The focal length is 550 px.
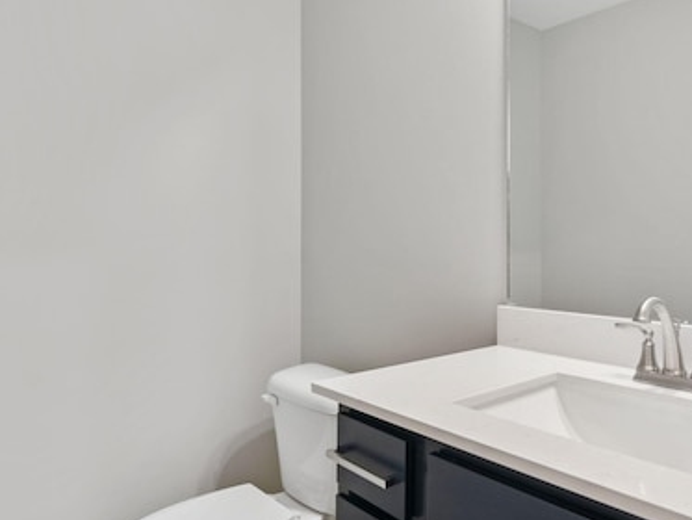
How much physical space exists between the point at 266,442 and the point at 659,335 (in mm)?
1596

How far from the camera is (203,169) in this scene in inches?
80.9

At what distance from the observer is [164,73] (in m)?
1.97

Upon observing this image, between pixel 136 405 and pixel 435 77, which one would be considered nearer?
pixel 435 77

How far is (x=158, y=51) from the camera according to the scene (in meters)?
1.96

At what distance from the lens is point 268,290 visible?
2.23 metres

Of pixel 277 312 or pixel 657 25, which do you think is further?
pixel 277 312

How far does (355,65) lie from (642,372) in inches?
55.7

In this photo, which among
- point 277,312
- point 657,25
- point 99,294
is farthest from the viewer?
point 277,312

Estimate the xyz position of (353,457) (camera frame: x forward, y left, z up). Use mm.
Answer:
(1071, -21, -368)

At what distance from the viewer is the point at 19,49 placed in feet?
5.73

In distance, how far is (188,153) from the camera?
6.64ft

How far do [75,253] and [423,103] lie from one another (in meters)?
1.16

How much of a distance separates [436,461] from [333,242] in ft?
4.30

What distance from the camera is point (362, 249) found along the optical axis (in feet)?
6.40

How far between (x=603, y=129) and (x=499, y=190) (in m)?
0.33

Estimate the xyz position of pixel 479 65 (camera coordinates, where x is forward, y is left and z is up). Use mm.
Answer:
(1472, -373, 540)

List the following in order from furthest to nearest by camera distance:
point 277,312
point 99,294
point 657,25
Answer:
point 277,312, point 99,294, point 657,25

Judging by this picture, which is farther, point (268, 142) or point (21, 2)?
point (268, 142)

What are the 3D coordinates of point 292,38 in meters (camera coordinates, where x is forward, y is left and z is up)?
(2.24, 0.20, 0.89)

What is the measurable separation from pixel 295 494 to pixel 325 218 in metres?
0.95

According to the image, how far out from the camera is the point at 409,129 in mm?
1726

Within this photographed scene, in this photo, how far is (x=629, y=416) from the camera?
3.23ft
